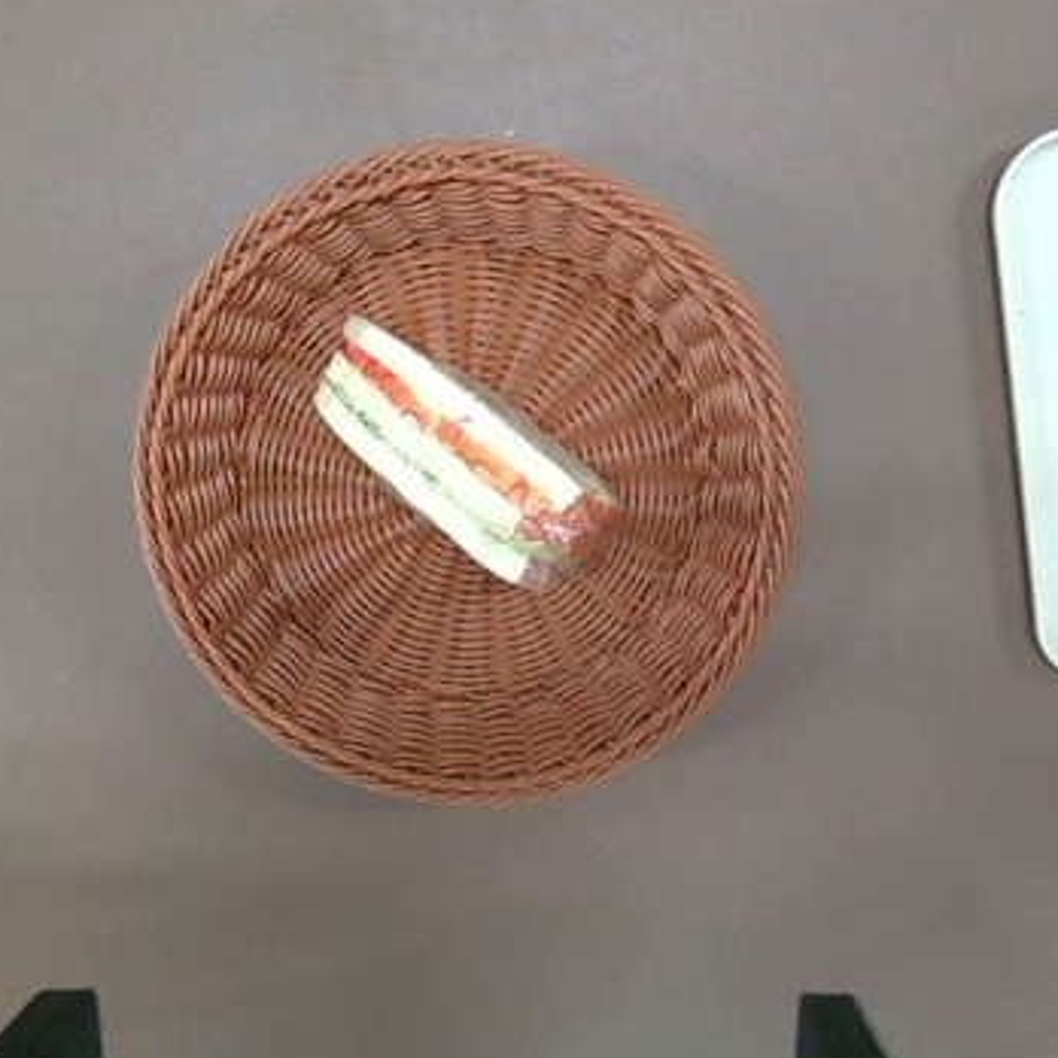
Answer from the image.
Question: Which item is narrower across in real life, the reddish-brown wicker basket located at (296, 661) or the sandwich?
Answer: sandwich

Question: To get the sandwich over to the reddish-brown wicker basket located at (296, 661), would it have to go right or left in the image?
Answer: left

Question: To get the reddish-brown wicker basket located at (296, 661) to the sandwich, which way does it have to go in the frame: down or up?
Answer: up

